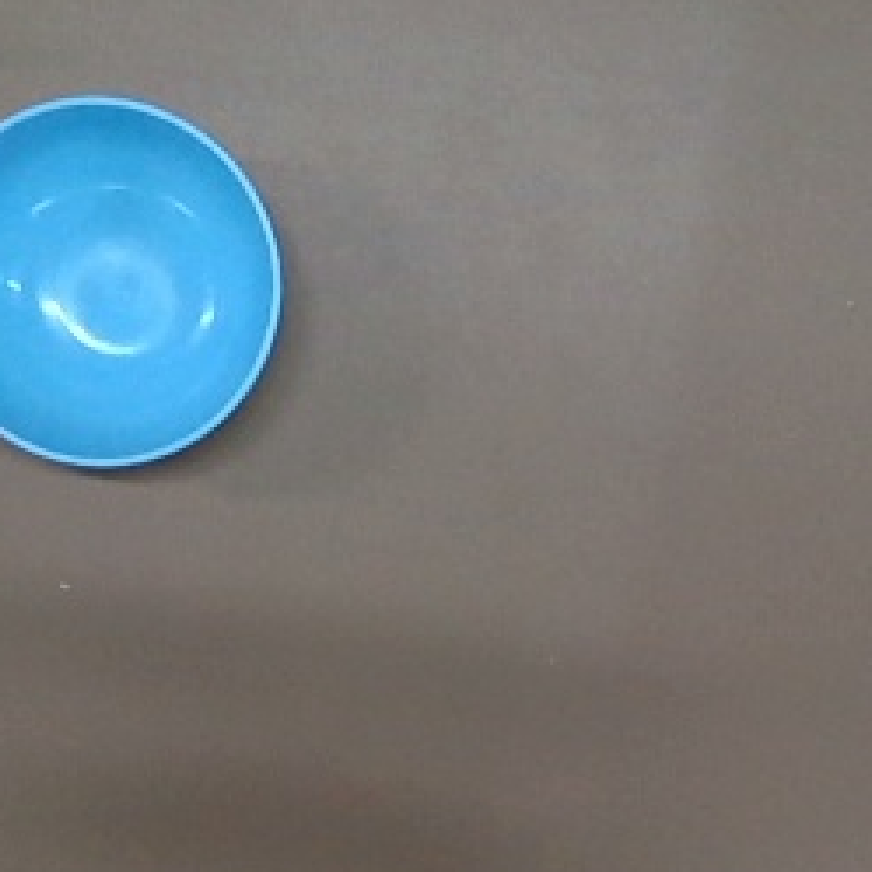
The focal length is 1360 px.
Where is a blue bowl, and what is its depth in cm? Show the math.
Location: (96, 281)
Endpoints: (16, 446), (180, 117)
Size in the image = sqrt((180 - 16)^2 + (446 - 117)^2) = 368 px
Physical size ≈ 13.7 cm
Depth = focal length * physical size / size in the image = 1360 * 13.7 / 368 = 50.6 cm
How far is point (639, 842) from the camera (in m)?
0.586
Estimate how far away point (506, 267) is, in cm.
55.3
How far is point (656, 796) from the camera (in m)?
0.584
